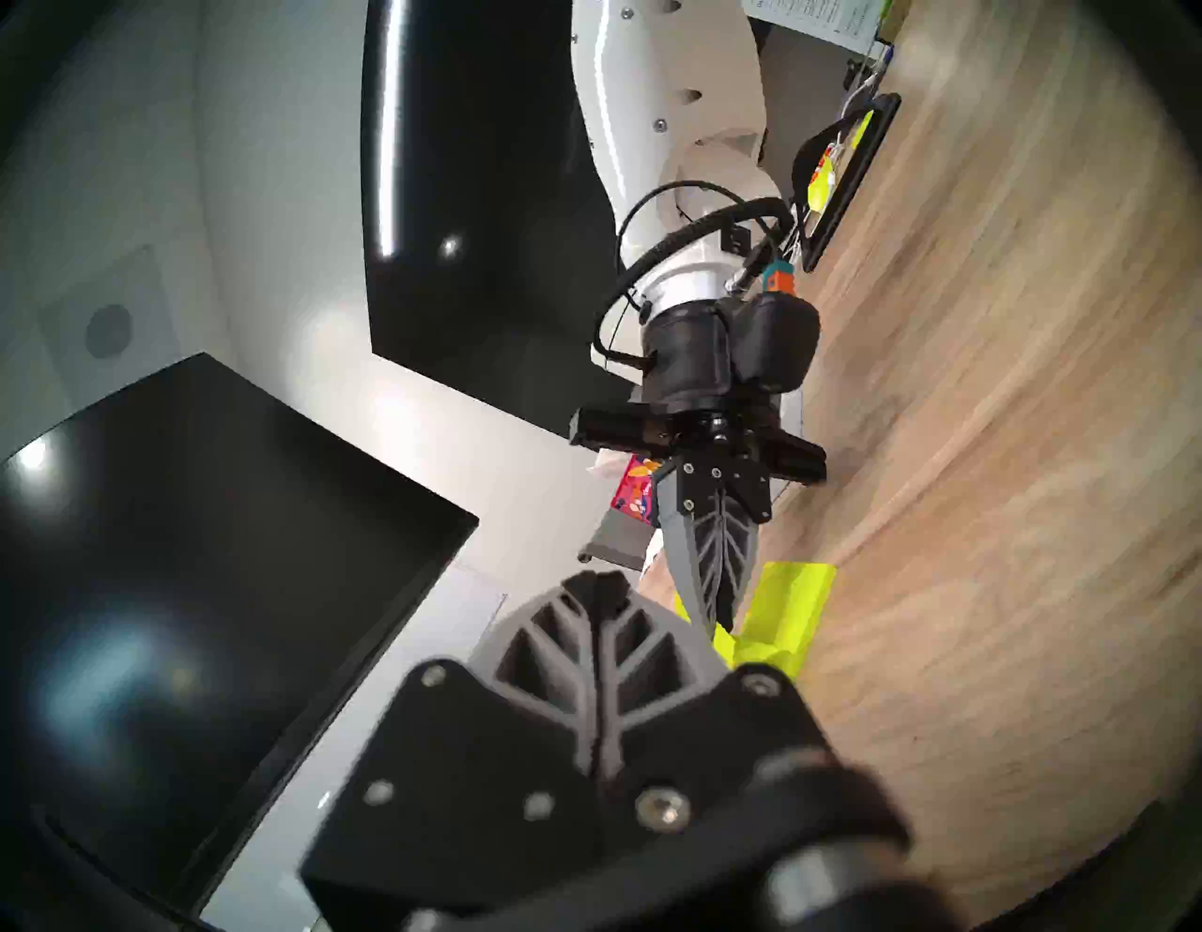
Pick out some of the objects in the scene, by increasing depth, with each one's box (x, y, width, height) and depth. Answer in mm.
- yellow paper: [674, 562, 162, 117]; 222 mm
- red snack package: [611, 454, 50, 70]; 1024 mm
- black monitor: [361, 0, 271, 435]; 1194 mm

